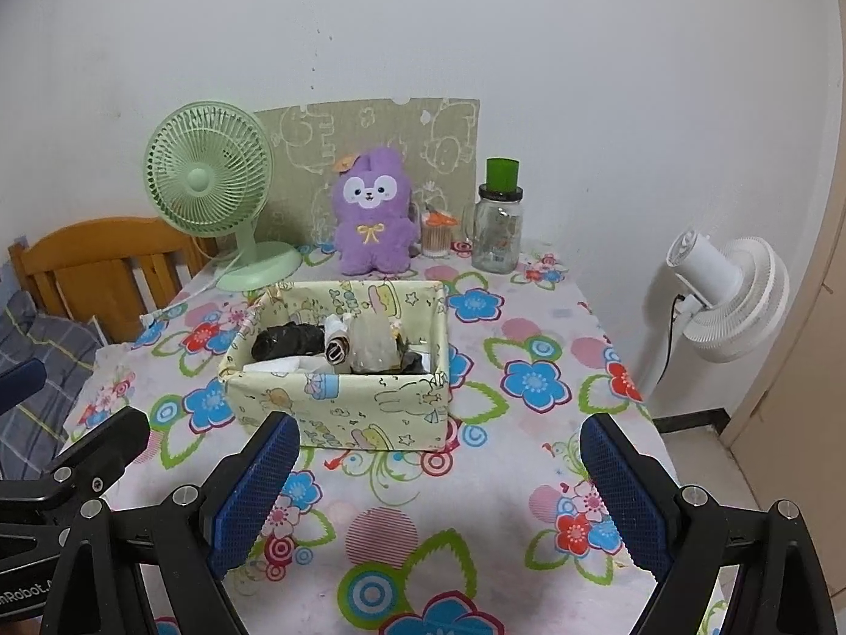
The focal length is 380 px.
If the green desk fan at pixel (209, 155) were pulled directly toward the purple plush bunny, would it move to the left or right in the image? right
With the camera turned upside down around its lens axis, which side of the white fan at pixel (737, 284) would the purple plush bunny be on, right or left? right
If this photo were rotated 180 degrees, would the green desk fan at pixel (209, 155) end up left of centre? no
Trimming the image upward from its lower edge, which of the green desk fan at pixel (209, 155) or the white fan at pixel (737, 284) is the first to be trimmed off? the white fan
